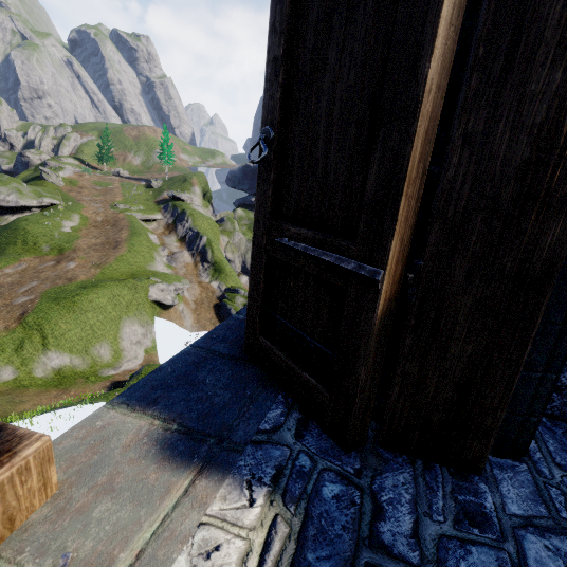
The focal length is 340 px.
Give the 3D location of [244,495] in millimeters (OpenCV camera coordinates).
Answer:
(-113, 630, 976)

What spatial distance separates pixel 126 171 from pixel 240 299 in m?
50.1

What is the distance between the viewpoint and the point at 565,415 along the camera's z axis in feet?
4.88

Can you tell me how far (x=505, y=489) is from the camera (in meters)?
1.09

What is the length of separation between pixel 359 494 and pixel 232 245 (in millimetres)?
63564

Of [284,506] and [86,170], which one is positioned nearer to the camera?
[284,506]

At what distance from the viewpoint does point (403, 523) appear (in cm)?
94

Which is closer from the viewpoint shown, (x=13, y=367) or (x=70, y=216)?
(x=13, y=367)

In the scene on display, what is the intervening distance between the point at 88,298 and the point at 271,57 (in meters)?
38.3

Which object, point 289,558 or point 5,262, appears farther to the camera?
point 5,262

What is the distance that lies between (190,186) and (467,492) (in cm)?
7464

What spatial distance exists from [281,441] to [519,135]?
1184 millimetres

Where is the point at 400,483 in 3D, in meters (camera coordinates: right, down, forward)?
(0.39, 0.66, 1.07)

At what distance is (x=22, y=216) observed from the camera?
47.1 m

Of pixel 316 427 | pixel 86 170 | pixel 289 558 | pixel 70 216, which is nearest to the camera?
pixel 289 558

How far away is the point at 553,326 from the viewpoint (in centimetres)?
108

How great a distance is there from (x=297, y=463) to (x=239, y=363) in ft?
2.17

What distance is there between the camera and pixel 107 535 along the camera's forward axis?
83cm

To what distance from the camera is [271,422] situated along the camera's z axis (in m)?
1.29

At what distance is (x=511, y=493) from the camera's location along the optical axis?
3.54ft

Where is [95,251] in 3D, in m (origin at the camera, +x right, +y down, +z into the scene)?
(-23.73, -3.96, 43.87)

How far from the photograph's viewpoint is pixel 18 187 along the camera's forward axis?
5176 centimetres

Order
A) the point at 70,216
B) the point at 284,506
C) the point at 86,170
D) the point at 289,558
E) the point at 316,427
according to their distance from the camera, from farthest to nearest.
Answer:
the point at 86,170 → the point at 70,216 → the point at 316,427 → the point at 284,506 → the point at 289,558
